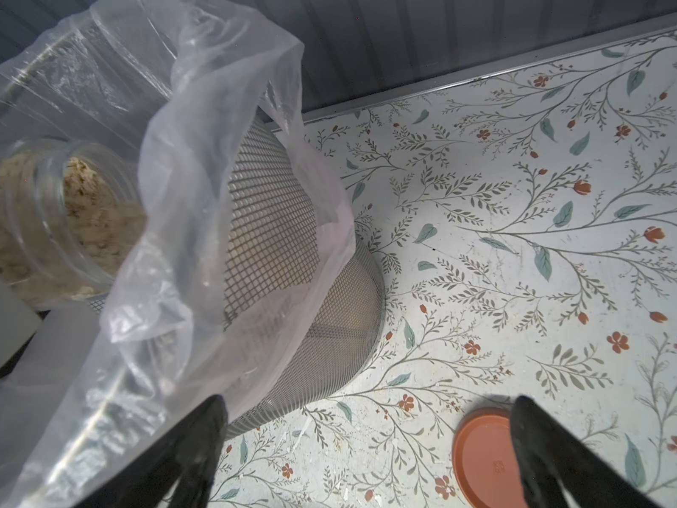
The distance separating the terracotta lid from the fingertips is 0.246 metres.
